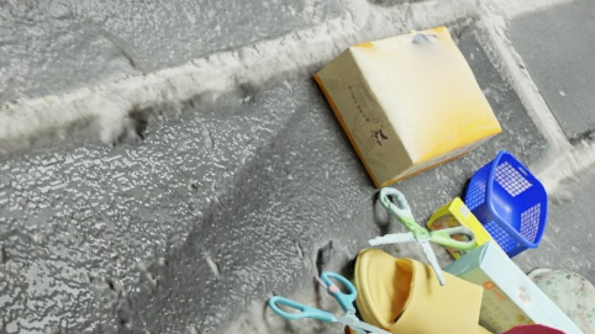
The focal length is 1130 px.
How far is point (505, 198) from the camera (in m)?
1.310
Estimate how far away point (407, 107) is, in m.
1.238
